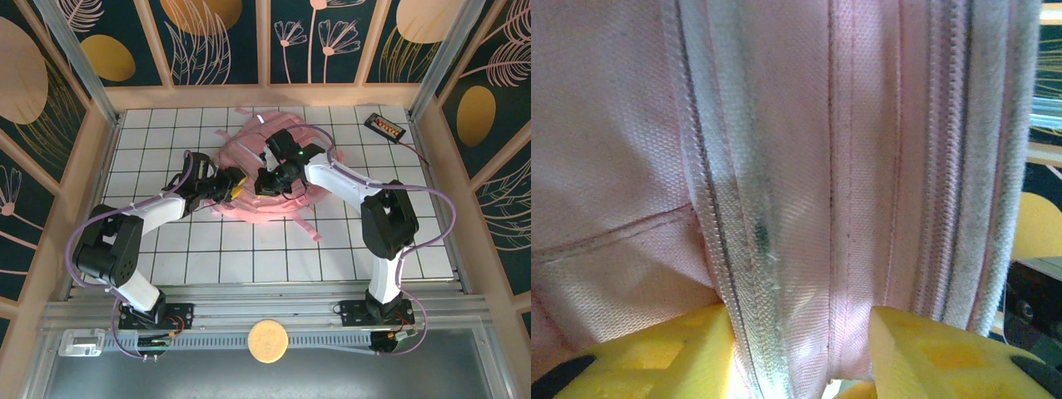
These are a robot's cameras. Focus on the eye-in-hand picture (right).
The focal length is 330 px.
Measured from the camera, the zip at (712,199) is 67 millimeters away.
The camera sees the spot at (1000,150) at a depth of 72 millimeters.
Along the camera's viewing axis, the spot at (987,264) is 82 millimeters out.
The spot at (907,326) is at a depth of 77 millimeters.
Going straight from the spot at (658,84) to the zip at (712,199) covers 24 millimeters.
